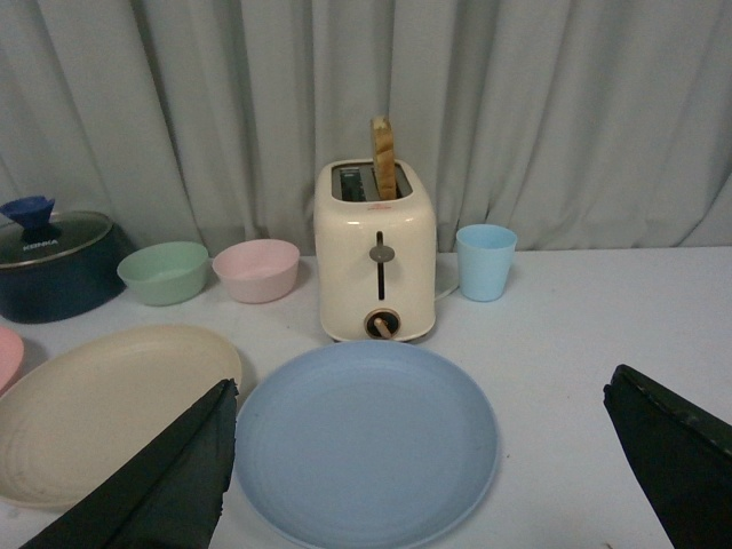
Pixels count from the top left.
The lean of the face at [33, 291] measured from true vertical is 5 deg.
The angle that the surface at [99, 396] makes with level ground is 1 deg.
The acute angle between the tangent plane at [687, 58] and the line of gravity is 4 deg.
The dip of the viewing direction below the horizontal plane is 29 deg.
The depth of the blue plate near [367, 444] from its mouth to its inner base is 2.1 centimeters.
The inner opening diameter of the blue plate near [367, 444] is 20.6 centimeters.
